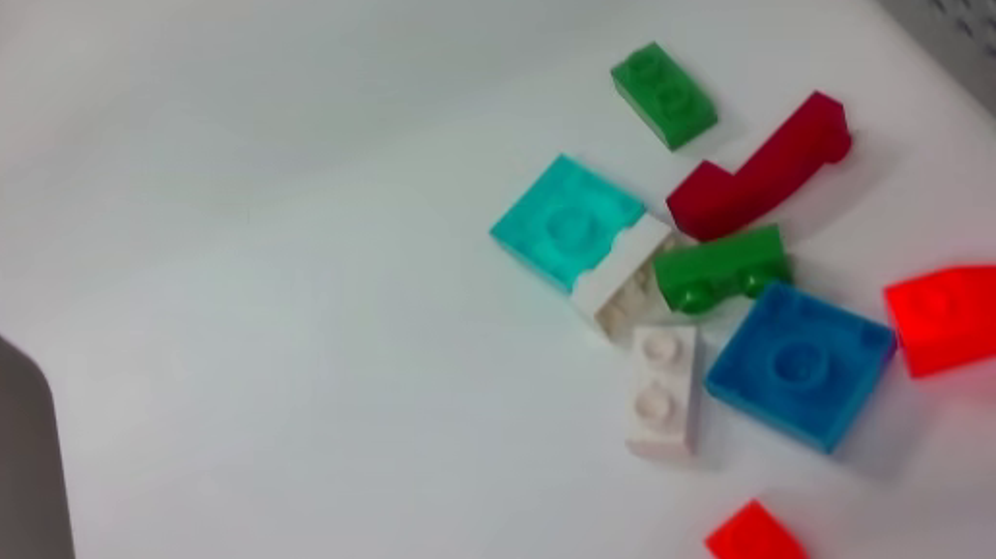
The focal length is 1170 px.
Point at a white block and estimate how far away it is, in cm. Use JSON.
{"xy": [658, 422], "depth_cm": 28.5}
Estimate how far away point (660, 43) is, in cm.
36.1
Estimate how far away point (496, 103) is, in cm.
37.8
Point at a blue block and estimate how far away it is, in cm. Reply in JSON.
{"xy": [805, 362], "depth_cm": 27.9}
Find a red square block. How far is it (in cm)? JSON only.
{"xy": [753, 546], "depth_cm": 26.4}
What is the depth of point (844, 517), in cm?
26.8
